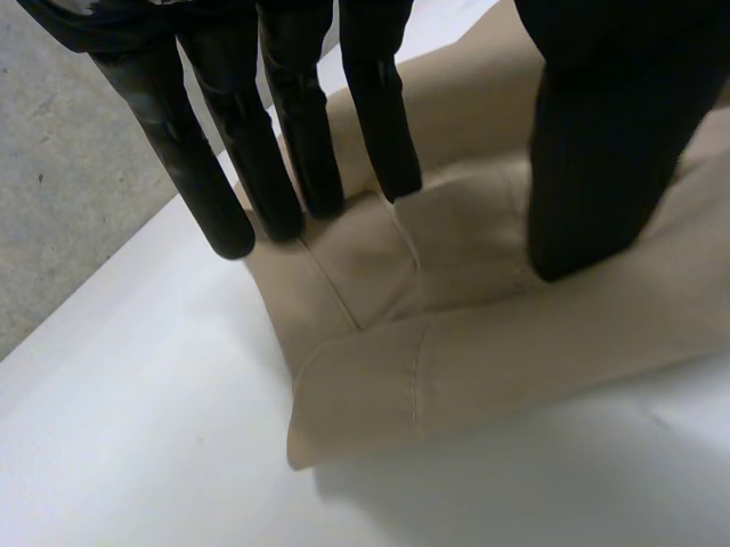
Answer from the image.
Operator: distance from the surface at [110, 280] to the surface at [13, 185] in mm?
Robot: About 127 millimeters.
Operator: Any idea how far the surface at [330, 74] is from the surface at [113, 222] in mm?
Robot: About 295 millimeters.
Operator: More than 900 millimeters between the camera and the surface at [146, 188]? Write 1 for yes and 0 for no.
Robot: 0
